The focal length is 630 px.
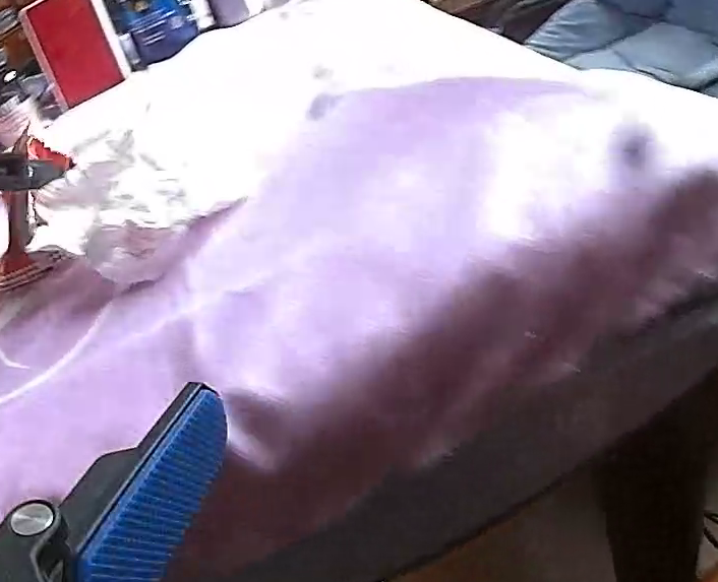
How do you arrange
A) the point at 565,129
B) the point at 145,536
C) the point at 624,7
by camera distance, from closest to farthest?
the point at 145,536
the point at 565,129
the point at 624,7

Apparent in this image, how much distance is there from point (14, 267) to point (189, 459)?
0.308 metres

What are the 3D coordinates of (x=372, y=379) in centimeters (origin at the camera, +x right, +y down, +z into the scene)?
(0.4, 3.0, 20.9)

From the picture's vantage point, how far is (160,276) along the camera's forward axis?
1.021 feet

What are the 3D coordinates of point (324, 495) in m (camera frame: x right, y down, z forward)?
(-0.014, 0.072, 0.213)

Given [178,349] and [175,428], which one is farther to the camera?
[178,349]

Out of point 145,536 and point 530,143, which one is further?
point 530,143

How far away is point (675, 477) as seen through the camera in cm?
38.5

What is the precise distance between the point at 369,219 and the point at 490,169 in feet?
0.185

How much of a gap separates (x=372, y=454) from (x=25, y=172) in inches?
10.36

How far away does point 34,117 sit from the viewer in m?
0.653

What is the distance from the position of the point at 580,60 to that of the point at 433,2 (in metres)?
0.551

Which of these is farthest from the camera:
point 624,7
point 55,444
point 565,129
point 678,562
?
point 624,7

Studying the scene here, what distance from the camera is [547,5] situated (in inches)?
40.72

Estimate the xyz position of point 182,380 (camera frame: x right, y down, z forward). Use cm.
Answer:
(-6.7, 3.4, 22.8)

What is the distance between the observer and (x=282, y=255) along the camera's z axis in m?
0.276

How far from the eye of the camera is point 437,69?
14.40 inches

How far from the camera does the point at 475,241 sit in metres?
0.228

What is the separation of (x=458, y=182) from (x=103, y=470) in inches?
8.01

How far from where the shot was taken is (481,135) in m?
0.285

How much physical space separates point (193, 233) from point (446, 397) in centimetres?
18.1

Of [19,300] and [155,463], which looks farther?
[19,300]

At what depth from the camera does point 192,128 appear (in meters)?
0.465
